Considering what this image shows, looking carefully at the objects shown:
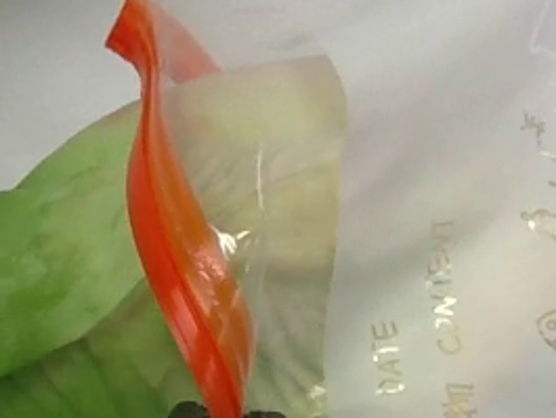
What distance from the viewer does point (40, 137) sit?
0.338 meters

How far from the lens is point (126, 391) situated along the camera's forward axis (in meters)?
0.150

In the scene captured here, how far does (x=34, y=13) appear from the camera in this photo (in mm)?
361

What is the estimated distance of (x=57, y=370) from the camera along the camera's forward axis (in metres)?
0.148

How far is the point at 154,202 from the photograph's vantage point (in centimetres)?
13.6

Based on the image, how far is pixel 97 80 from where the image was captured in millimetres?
345

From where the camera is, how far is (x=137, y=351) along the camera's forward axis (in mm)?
148
